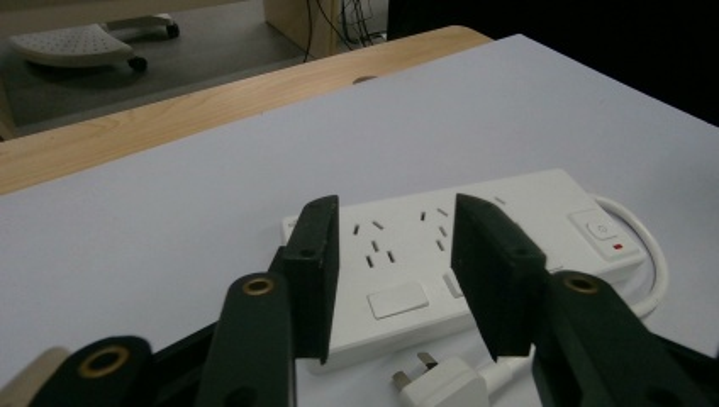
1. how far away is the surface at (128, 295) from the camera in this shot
8.0 in
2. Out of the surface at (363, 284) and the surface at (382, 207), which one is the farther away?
the surface at (382, 207)
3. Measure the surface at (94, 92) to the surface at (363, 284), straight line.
63.0 in
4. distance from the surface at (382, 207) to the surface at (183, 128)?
8.6 in
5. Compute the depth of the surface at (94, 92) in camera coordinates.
53.6 in
